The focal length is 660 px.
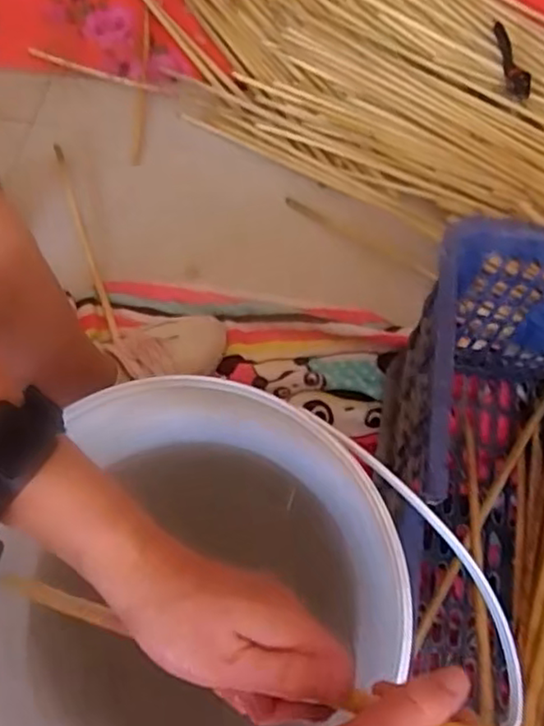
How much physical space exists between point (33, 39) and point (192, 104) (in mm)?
307

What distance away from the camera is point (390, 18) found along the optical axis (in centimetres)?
100.7

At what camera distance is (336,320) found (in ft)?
2.77

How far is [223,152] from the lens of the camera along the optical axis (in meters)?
0.95

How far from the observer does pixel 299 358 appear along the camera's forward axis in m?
0.83

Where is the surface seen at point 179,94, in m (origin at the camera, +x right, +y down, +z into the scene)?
(-0.142, -0.407, 0.983)

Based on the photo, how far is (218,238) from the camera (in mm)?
902

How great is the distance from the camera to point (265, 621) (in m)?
0.30

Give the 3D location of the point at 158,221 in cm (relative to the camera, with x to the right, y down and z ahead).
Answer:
(-16.2, -20.0, 91.3)

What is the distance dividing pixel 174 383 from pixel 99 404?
55 millimetres

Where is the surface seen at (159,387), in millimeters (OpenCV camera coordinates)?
(-80, 17, 458)

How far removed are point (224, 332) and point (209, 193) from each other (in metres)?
0.23

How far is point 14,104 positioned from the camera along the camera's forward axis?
100.0 cm

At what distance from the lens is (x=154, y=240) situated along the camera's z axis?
0.90 meters

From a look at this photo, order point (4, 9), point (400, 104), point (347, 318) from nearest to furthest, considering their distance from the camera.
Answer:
point (347, 318) → point (400, 104) → point (4, 9)

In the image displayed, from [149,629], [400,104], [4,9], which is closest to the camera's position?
[149,629]

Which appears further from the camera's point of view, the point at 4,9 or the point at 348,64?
the point at 4,9

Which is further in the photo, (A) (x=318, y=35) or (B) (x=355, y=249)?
(A) (x=318, y=35)

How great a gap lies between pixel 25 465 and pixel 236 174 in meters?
0.72

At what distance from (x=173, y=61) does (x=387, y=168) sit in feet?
1.24

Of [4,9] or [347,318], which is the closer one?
[347,318]

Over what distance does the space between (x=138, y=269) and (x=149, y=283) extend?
25 millimetres

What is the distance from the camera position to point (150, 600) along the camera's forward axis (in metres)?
0.30
